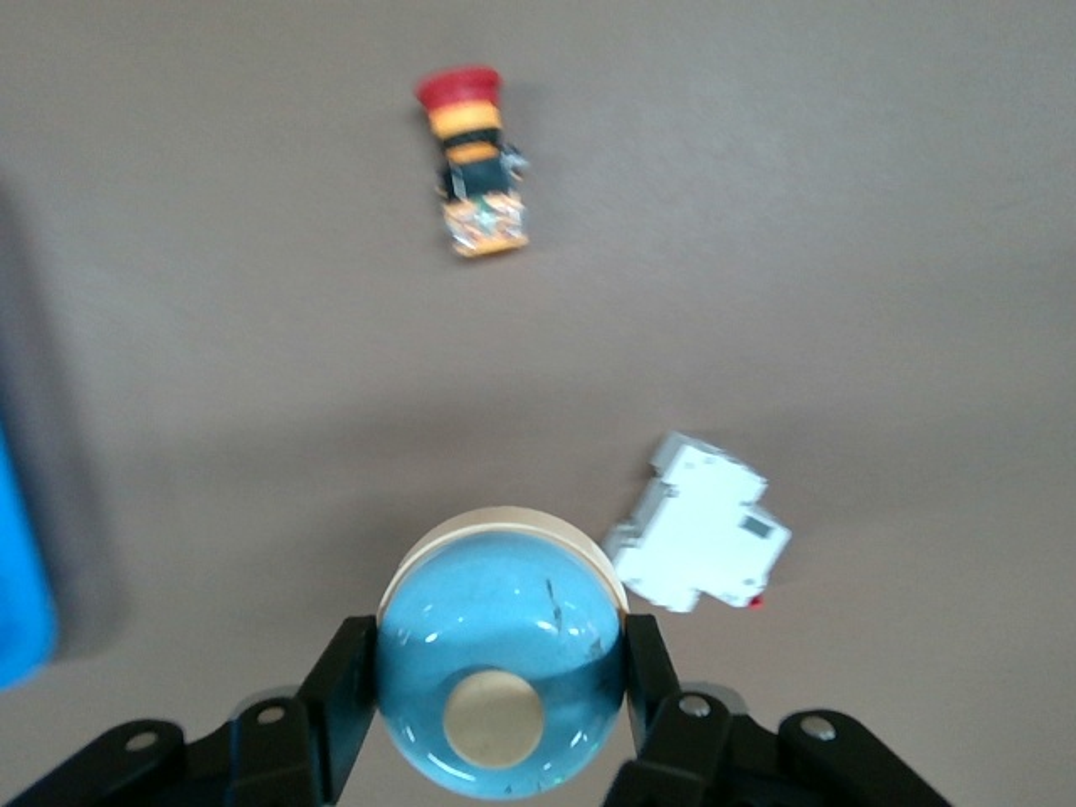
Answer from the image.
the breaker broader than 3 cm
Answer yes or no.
yes
